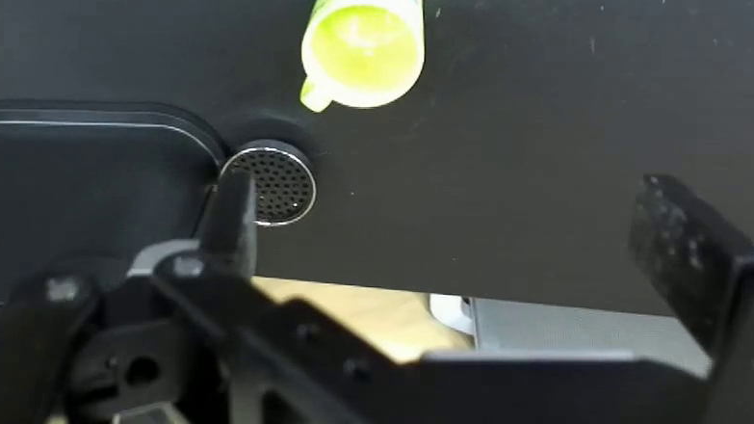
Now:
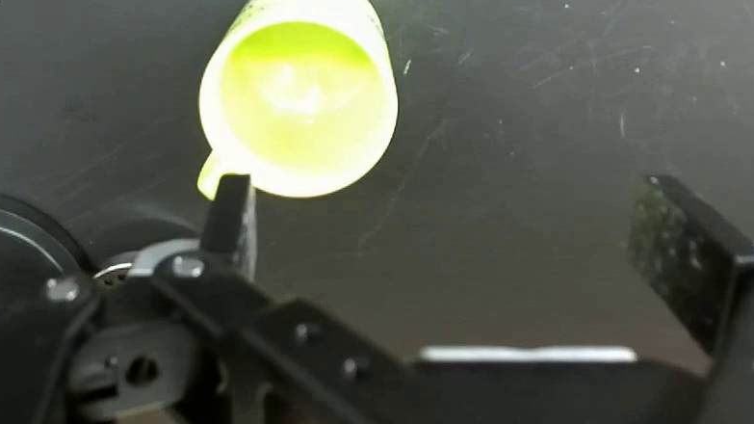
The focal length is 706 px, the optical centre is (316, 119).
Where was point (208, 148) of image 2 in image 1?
[305, 75]
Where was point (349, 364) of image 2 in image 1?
on the gripper
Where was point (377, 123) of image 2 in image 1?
[411, 62]
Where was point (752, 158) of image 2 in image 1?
[689, 66]
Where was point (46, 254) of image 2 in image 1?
[199, 142]
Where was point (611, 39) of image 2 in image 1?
out of view
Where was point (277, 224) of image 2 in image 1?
[353, 119]
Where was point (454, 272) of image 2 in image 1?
[477, 149]
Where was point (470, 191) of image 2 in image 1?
[486, 94]
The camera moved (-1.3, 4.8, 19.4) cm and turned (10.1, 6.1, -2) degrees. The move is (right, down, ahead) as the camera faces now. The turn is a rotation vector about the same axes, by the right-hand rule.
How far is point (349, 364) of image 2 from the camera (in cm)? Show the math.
In image 1: it moves with the camera, so can't triangulate
Estimated depth ≈ 8.6 cm
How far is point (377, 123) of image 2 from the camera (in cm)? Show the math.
In image 1: (411, 62)
Lens distortion: small
Corrected for the turn = (411, 62) rotated by (-10.1, -6.1, 2) degrees = (335, 189)
Parallax in y = 189 - 123 = 66 px
Pixels from centre = 189 - 119 = 70 px
Depth = (focal length * move down - pixels from centre * move ahead) / parallax = (706 * 4.8 - 70 * 19.4) / 66 = (3388.8 - 1358) / 66 = 2030.8 / 66 = 30.8 cm
